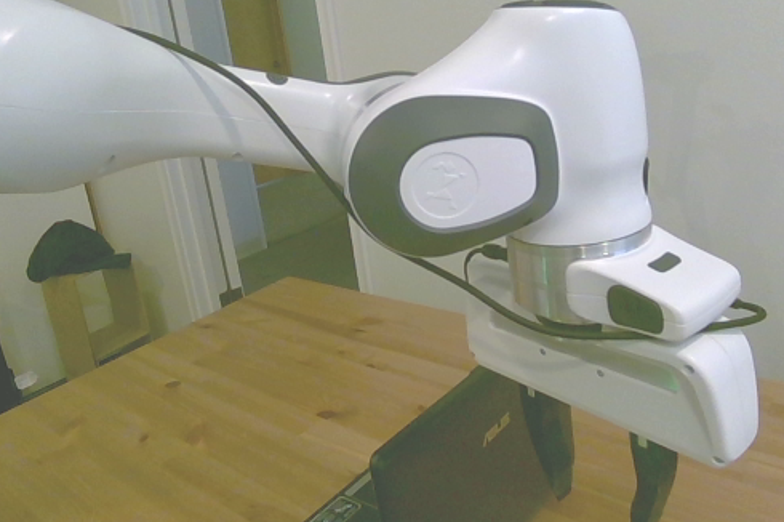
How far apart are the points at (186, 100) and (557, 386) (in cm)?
30.0
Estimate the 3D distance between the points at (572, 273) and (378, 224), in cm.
11.2
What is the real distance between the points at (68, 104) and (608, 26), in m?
0.272
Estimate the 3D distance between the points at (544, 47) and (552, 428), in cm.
27.3
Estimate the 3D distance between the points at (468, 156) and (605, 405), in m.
0.188
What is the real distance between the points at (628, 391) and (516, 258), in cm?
10.0
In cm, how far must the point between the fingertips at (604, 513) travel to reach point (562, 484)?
3.4
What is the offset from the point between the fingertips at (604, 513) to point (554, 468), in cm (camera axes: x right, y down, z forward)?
-3.0, -2.5, 1.6
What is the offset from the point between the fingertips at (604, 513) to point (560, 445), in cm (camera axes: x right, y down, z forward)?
-2.5, -4.0, 1.7
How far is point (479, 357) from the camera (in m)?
0.472
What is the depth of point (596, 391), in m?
0.385
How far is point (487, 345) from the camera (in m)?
0.459
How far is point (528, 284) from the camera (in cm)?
36.8
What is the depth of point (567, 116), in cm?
32.4
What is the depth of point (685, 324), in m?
0.307
